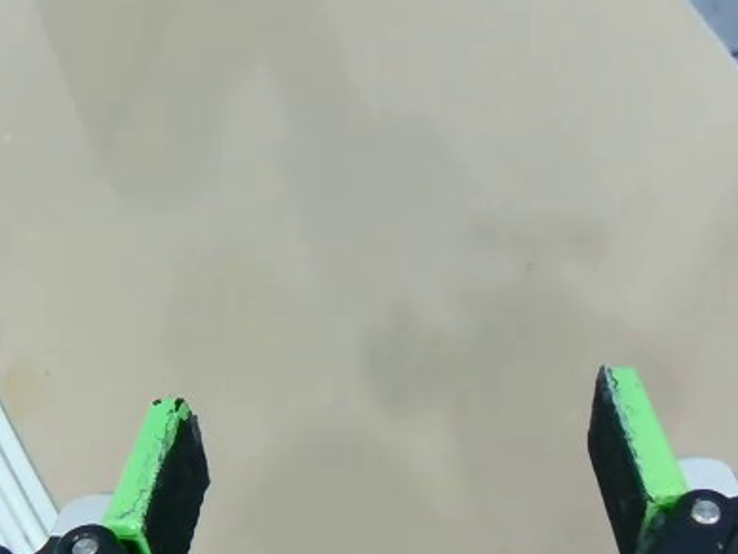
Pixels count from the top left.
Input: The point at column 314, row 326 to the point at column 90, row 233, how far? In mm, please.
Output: Just about 177 mm.
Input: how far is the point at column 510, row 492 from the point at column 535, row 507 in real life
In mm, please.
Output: Best guess: 19 mm.
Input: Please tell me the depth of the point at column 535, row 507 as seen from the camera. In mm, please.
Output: Looks like 402 mm.
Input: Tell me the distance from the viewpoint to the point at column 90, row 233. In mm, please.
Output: About 461 mm.
